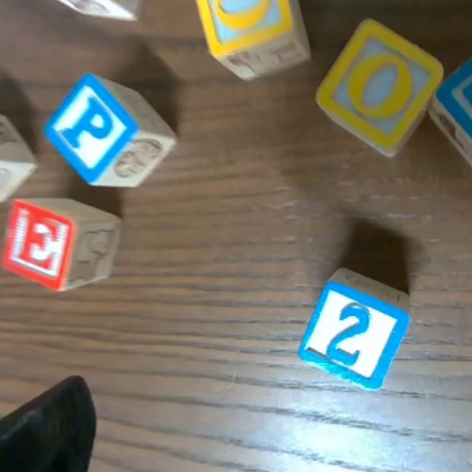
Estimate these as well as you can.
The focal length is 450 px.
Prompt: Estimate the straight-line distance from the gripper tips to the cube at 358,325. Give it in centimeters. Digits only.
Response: 6

